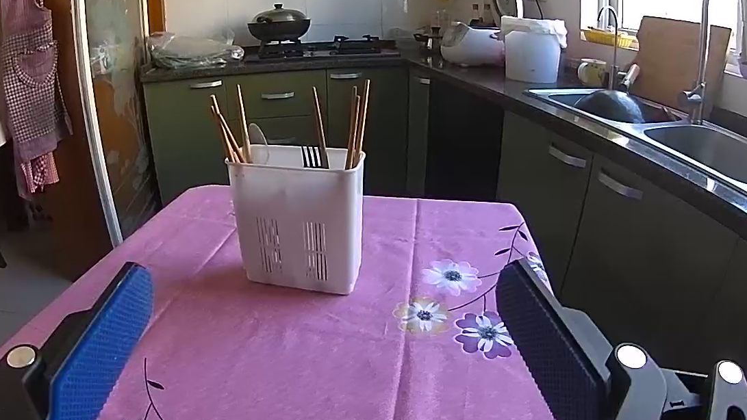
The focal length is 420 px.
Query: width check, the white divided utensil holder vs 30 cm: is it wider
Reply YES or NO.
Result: NO
